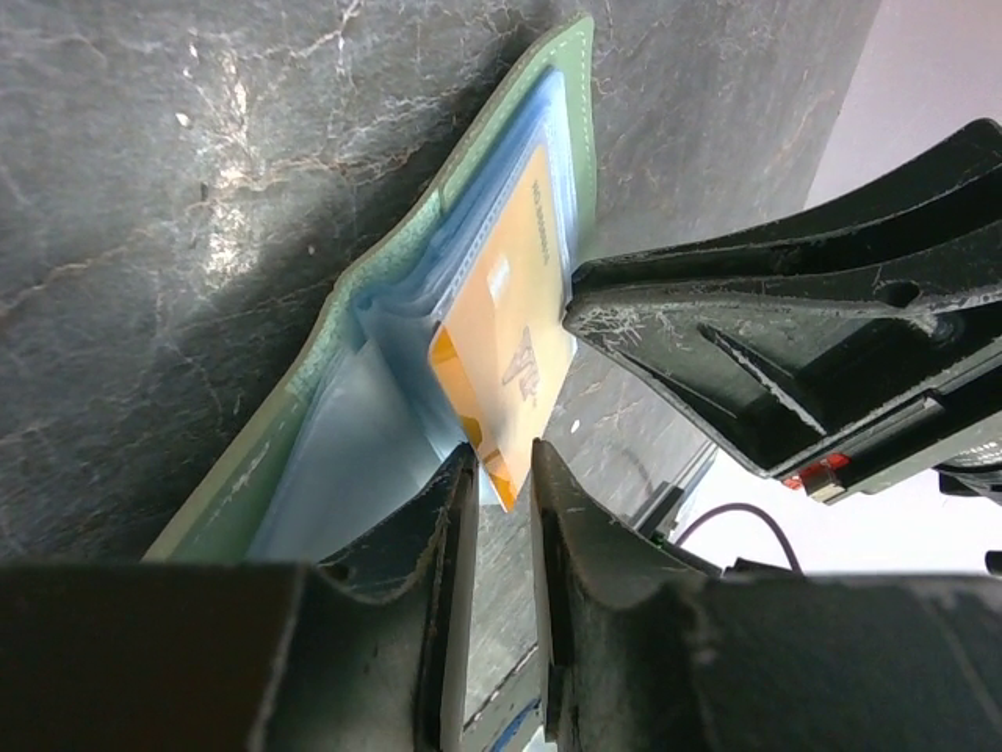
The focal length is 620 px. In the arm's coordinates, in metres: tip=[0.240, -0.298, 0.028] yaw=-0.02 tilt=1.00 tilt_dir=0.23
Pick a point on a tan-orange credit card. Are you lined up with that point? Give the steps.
Tan-orange credit card: pixel (503, 351)
Spot straight below the gripper: (502, 458)
Gap right in the image: about 0.003 m
Gap up in the image: about 0.028 m
Image right, in the arm's axes = (cos(yaw), sin(yaw)) = (cos(-0.02), sin(-0.02)) = (1.000, -0.020)
Image up, in the arm's axes = (-sin(yaw), cos(yaw)) = (0.020, 1.000)
Move = gap right * image right + gap up * image up = 0.003 * (1.000, -0.020) + 0.028 * (0.020, 1.000) = (0.004, 0.028) m
Target = tip + move = (0.240, -0.298) + (0.004, 0.028) = (0.244, -0.270) m
Length of the move = sqrt(0.004^2 + 0.028^2) = 0.028 m
Lined up (within 0.02 m)? 0.028 >= 0.02, so no
